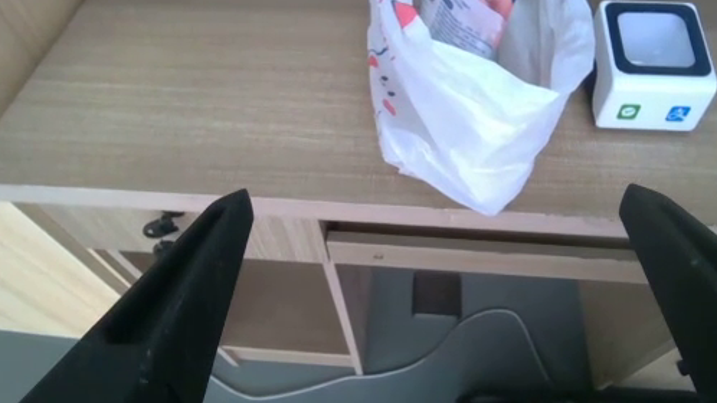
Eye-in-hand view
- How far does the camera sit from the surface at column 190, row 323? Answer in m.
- Roughly 0.092 metres from the viewpoint.
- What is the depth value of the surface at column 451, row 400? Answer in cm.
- Roughly 95.1 centimetres.
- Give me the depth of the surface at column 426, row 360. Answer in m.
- Looks like 1.003 metres.
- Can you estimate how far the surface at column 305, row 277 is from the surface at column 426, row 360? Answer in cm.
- Roughly 31.9 centimetres in a straight line.
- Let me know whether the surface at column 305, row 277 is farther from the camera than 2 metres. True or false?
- False
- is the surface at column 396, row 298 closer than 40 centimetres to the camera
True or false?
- False
